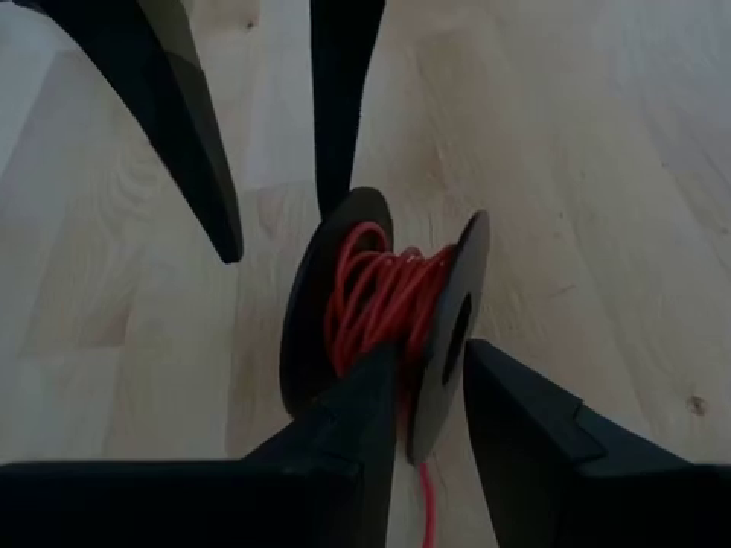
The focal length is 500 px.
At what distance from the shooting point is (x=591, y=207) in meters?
0.18

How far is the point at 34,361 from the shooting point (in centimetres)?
18.4

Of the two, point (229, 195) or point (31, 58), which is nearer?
point (229, 195)

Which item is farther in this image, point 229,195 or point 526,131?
point 526,131

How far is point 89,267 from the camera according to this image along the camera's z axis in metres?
0.21

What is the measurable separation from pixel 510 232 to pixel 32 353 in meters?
0.18

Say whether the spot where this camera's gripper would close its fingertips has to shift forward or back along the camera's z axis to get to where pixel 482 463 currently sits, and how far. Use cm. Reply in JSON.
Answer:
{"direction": "back", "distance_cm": 1.9}

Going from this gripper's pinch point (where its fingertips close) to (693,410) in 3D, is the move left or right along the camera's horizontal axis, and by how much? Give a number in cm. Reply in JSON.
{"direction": "right", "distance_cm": 8.1}

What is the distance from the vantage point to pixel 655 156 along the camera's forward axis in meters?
0.19

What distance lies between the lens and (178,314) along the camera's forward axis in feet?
0.61

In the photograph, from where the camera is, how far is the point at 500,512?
3.21 inches

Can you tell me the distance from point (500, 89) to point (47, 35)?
0.29 m

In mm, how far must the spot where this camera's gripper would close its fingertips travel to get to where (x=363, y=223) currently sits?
39

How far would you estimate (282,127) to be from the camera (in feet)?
0.77

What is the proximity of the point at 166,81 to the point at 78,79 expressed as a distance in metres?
0.22

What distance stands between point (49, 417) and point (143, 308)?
47 millimetres

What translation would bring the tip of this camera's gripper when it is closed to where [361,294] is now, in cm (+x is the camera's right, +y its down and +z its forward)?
(-1.5, -1.4, 0.4)

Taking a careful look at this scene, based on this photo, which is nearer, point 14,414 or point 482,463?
point 482,463

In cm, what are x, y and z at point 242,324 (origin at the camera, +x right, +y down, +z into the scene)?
(-4.4, 1.8, 17.8)

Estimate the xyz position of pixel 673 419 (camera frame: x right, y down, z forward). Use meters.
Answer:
(0.089, 0.042, 0.138)

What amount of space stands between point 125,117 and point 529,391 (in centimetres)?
25.6

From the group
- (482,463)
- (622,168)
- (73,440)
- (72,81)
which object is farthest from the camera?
(72,81)

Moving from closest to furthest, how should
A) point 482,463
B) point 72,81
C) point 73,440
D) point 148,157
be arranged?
point 482,463, point 73,440, point 148,157, point 72,81

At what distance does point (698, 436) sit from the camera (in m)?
0.13

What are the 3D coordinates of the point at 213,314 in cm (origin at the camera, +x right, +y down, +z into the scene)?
(-5.5, 1.5, 18.3)

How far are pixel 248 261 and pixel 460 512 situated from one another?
0.12 meters

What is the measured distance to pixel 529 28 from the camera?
0.25 meters
